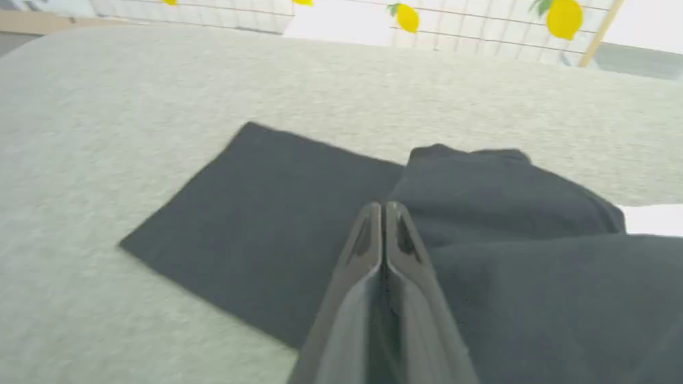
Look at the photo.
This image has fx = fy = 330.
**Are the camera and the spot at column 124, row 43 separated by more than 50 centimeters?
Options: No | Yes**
No

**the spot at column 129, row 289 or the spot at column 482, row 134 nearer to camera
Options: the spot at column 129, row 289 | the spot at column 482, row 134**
the spot at column 129, row 289

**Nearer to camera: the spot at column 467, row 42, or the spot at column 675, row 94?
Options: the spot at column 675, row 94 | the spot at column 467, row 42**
the spot at column 675, row 94

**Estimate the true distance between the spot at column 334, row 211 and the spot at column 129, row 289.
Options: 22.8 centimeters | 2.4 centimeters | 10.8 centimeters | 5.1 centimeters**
10.8 centimeters

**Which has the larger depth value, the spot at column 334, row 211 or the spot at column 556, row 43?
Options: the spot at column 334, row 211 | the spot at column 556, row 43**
the spot at column 556, row 43

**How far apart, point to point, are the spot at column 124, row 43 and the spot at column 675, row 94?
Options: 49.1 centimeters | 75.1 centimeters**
49.1 centimeters

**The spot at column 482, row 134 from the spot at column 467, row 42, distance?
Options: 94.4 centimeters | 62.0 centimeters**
62.0 centimeters

